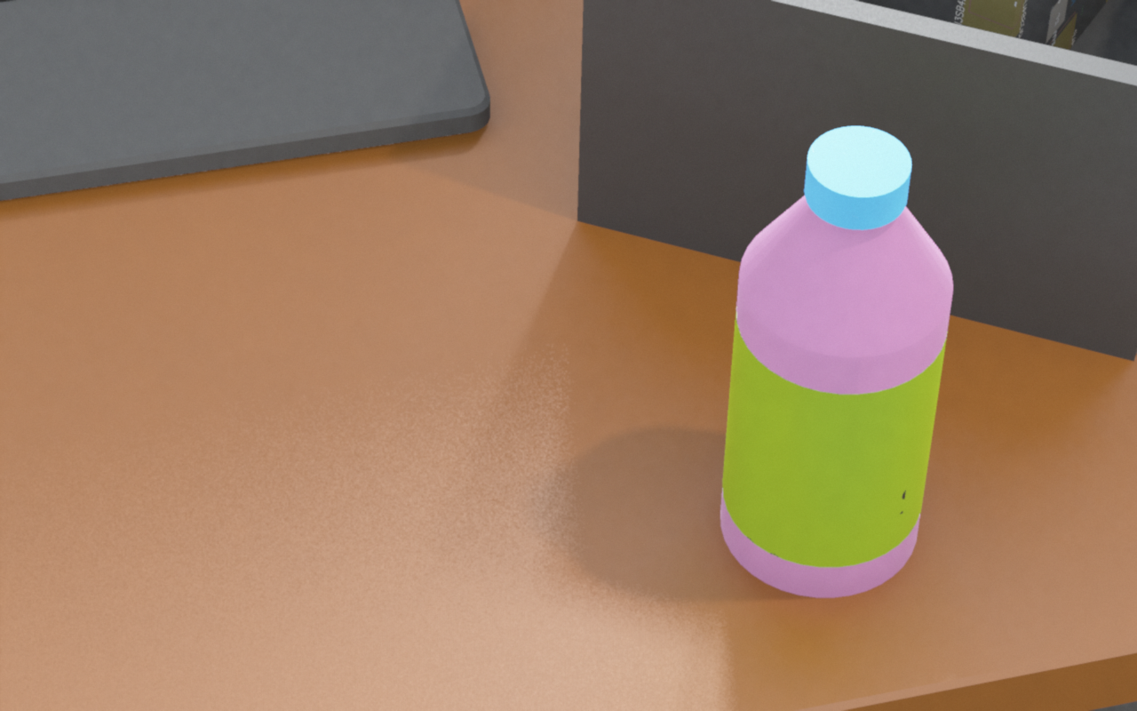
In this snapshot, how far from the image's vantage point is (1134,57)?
1.209 m

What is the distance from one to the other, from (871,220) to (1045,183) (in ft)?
0.479

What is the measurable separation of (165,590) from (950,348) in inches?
11.02

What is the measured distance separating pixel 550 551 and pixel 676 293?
4.90 inches

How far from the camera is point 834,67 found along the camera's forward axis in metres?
1.058

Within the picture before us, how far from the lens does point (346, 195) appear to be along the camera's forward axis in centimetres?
115.4

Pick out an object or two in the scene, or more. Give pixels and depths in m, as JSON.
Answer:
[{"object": "bottle", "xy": [835, 376], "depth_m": 0.958}]

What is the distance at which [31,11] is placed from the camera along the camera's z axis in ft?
3.943

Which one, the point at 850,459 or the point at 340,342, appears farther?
the point at 340,342

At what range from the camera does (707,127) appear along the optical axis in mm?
1095

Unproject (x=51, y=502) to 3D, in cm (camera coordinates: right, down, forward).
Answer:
(-16.7, 4.8, 105.3)

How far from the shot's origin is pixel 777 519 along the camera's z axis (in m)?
1.011

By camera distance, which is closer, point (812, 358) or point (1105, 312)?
point (812, 358)

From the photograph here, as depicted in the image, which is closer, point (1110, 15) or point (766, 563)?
point (766, 563)

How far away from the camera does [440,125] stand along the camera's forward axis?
117.0cm

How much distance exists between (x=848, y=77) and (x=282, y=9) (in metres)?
0.248

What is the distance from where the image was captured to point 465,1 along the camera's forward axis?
1.229m

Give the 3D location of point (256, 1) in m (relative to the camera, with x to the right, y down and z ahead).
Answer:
(-0.116, -0.131, 1.208)
